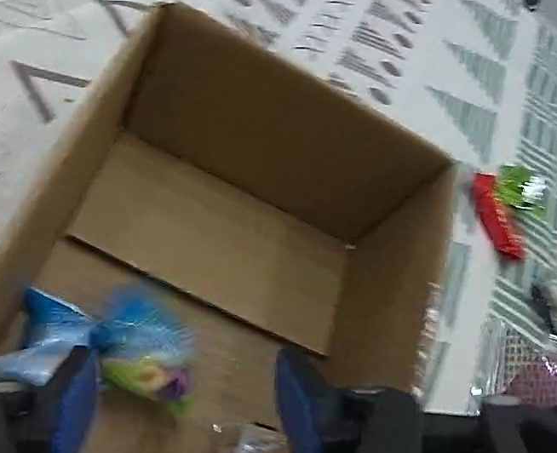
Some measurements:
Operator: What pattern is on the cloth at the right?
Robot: Striped triangles
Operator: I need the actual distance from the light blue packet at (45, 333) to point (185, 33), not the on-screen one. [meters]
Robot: ~0.138m
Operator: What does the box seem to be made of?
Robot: Cardboard
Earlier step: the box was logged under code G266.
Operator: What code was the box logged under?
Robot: G266
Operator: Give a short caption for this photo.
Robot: Gripper over a box with small packets
